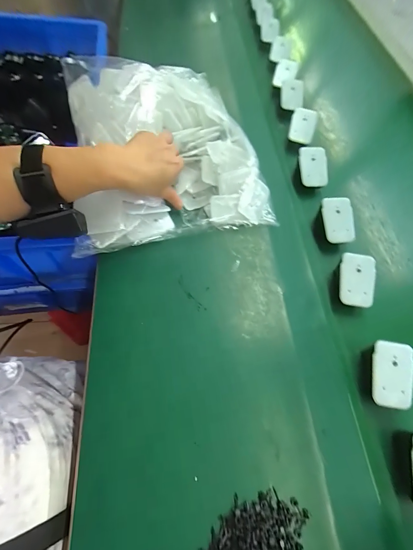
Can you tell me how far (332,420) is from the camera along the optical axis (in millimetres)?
318

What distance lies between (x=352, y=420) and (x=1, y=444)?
0.375m

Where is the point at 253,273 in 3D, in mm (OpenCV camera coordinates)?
(66, -2, 379)

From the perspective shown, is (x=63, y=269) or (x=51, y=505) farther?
(x=63, y=269)

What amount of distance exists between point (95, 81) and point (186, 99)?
0.517 feet

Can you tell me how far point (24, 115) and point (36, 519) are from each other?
0.699m

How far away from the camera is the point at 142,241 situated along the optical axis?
0.371 metres

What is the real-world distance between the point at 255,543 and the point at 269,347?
0.604 feet

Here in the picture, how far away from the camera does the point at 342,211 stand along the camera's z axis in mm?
397

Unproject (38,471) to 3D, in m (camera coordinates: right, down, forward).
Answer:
(-0.173, 0.204, 0.282)

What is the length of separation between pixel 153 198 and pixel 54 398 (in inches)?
11.94

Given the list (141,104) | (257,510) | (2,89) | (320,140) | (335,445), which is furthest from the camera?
(2,89)

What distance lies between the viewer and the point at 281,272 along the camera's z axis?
0.380 m

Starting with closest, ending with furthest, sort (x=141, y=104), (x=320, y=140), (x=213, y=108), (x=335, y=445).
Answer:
1. (x=335, y=445)
2. (x=141, y=104)
3. (x=213, y=108)
4. (x=320, y=140)

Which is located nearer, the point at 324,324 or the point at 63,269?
the point at 324,324

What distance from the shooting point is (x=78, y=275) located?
1.496 feet

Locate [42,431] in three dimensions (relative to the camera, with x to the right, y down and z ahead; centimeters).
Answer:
(-18.6, 17.8, 31.0)

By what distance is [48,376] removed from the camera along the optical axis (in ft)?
1.312

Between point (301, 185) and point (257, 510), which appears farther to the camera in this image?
point (301, 185)

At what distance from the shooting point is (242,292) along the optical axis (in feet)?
1.201

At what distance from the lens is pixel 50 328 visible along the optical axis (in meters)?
1.012

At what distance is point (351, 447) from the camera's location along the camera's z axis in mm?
304

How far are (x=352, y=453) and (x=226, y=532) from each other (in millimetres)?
156
